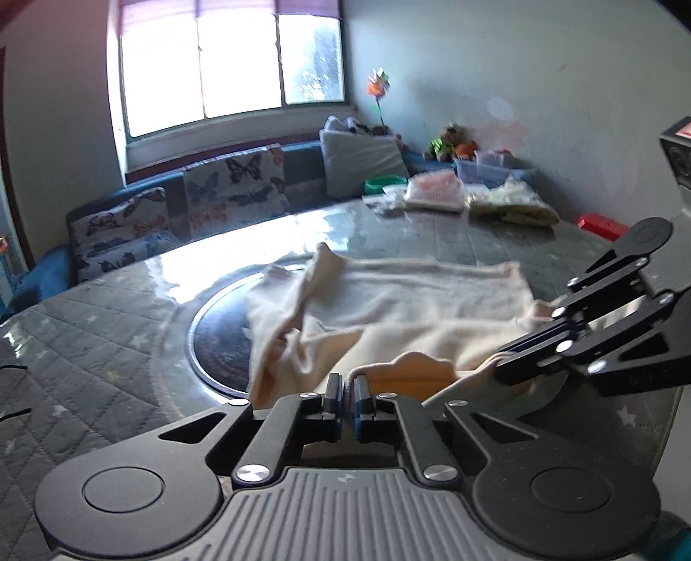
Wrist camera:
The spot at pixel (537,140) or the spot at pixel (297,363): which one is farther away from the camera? the spot at pixel (537,140)
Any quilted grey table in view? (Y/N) Y
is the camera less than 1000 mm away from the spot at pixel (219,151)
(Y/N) N
